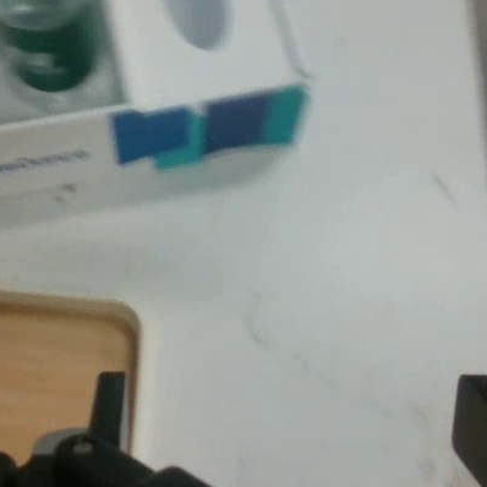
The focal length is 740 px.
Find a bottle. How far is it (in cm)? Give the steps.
Position in the image: (43, 7)
Endpoints: (1, 31), (97, 31)
Apparent size = 97 - 1 = 96 px
True size ≈ 5.5 cm
Depth = focal length × true size / apparent size = 740 × 5.5 / 96 = 42.4 cm
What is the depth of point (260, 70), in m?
0.42
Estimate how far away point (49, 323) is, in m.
0.45
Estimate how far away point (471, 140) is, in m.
0.49
